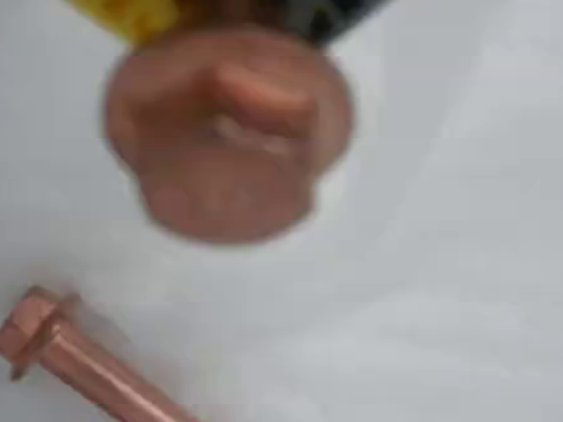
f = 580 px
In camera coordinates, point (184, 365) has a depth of 0.243 m.
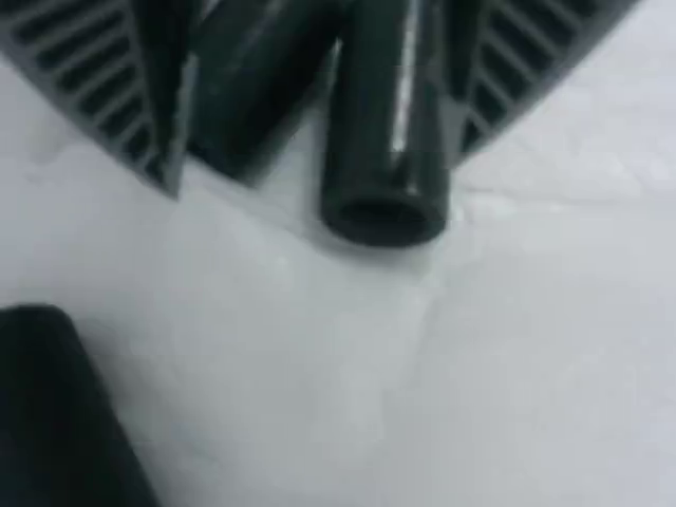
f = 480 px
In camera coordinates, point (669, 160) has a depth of 0.130 m.
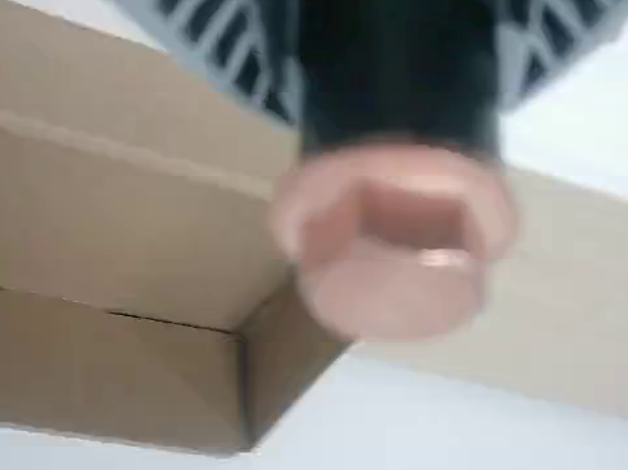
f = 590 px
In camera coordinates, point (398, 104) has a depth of 0.104 m.
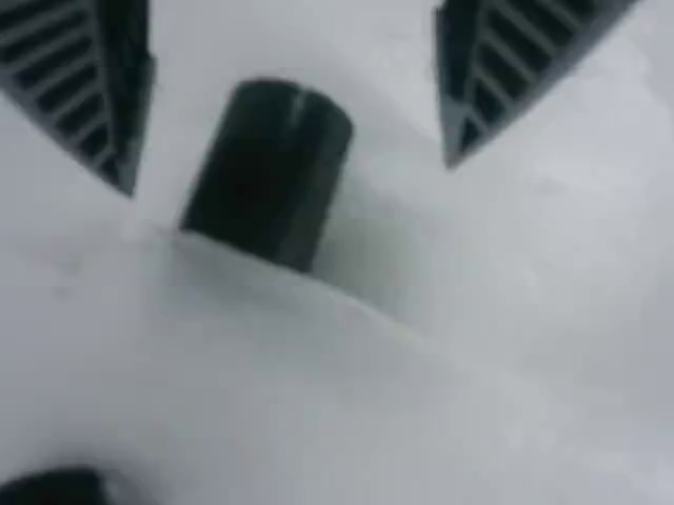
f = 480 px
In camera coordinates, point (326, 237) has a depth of 0.142 m.
